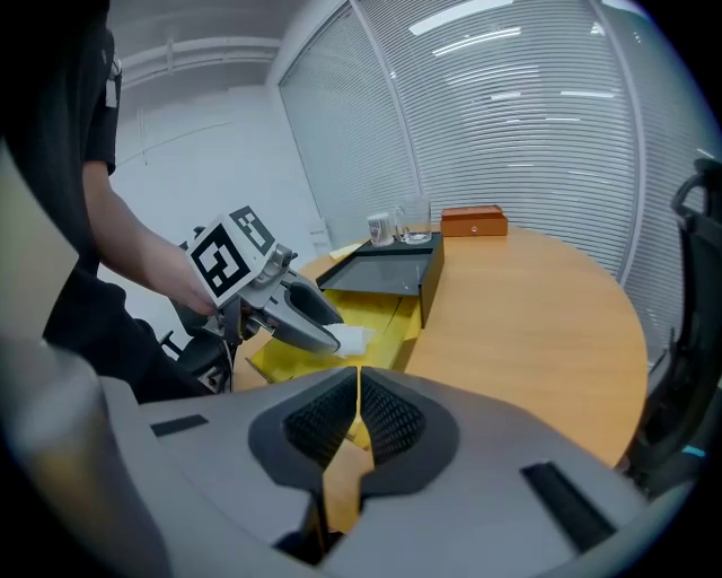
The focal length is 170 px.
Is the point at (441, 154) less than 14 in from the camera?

nope

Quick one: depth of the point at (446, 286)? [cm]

33.0 cm, roughly.

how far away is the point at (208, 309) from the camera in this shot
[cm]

Its depth is about 16.2 cm.

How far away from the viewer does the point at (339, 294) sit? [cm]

Its depth is about 36.5 cm.

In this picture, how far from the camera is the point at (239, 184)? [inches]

It's roughly 49.9 in from the lens.

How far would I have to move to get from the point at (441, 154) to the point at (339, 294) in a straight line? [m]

That's roughly 0.878 m.

